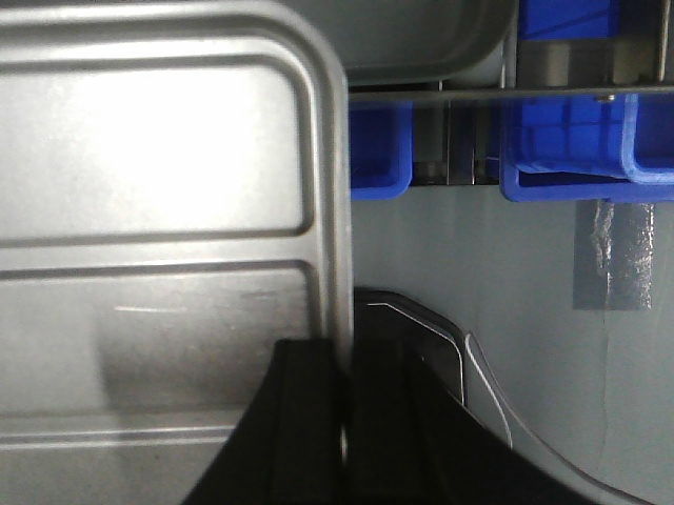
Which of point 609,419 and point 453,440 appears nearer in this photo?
point 453,440

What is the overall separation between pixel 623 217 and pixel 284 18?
100.7 cm

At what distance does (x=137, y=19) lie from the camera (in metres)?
0.112

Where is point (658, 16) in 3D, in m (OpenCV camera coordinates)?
(0.144, -0.098, 0.235)

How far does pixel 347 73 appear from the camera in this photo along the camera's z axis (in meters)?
0.227

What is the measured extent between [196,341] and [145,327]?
0.013 meters

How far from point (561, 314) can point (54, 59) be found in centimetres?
102.6

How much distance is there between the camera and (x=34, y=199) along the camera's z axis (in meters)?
0.120

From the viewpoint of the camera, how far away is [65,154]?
4.68 inches

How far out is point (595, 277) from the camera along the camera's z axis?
3.270 feet

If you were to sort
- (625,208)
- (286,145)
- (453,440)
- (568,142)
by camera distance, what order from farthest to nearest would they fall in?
(625,208) > (568,142) > (286,145) > (453,440)

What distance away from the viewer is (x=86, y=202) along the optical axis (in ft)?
0.396

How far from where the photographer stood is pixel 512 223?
0.951 meters

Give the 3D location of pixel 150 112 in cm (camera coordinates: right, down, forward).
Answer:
(-4.2, -2.8, 11.9)

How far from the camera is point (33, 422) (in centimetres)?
13.7

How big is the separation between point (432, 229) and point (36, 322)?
33.65 inches

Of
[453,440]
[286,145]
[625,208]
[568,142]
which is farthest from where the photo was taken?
[625,208]

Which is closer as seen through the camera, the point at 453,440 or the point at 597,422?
the point at 453,440

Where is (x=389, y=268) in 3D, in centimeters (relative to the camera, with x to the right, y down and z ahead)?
(9.9, 6.4, 97.9)

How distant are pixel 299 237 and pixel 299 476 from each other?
2.32 inches

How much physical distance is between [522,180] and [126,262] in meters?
0.605

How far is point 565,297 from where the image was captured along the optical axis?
0.995m

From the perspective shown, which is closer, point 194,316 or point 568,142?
point 194,316
